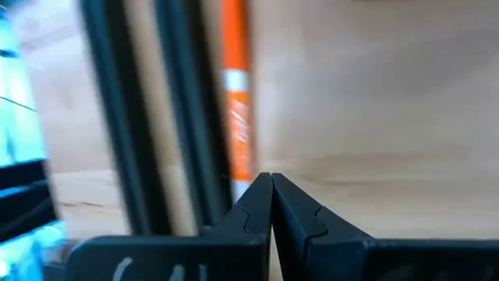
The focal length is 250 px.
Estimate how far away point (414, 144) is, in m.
0.110
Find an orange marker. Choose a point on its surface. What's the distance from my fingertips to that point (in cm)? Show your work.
Where the fingertips would meet: pixel (274, 187), depth ≈ 11.0 cm
Orange marker: pixel (232, 20), depth ≈ 12.7 cm
Forward = object depth - fingertip depth = 12.7 - 11.0 = 1.7 cm
Right of the fingertips ≈ -2.0 cm
Down from the fingertips ≈ -8.1 cm
Total distance = sqrt(forward^2 + right^2 + down^2) = sqrt(1.7^2 + (-2.0)^2 + (-8.1)^2) = 8.5 cm
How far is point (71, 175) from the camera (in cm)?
20.6
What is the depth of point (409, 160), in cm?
11.2
